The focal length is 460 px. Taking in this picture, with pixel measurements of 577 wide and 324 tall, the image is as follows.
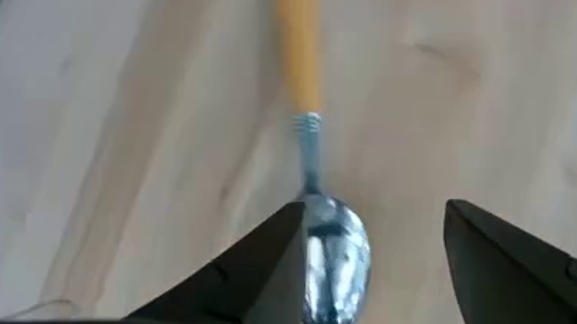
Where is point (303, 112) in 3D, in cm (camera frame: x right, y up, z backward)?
(0.7, 2.3, -21.3)

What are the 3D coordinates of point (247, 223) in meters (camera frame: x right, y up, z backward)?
(-0.017, -0.028, -0.212)

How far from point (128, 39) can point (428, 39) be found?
0.142 meters

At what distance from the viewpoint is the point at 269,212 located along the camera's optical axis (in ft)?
0.694

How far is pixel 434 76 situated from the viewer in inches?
8.29

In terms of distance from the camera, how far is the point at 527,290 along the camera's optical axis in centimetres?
7.2

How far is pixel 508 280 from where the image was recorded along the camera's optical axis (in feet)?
0.258

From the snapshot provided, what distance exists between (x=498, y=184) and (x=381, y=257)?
0.064 m

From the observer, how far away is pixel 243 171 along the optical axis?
0.703 feet

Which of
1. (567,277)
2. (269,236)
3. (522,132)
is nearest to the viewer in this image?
(567,277)

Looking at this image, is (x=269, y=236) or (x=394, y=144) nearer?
(x=269, y=236)

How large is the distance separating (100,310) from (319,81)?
0.462 ft

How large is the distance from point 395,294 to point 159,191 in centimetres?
11.6

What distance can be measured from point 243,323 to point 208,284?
0.036ft

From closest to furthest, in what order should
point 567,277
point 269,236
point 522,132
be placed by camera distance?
1. point 567,277
2. point 269,236
3. point 522,132

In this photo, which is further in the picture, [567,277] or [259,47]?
[259,47]

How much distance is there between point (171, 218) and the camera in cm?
21.5

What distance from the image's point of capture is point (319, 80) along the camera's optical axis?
21.6cm

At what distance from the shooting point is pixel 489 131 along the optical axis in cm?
20.6

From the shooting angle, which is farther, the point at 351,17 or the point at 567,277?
the point at 351,17

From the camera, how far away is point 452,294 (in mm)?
201

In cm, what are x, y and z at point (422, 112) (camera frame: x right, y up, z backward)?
(6.3, 2.3, -21.0)

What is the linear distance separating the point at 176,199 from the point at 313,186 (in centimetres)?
6.2
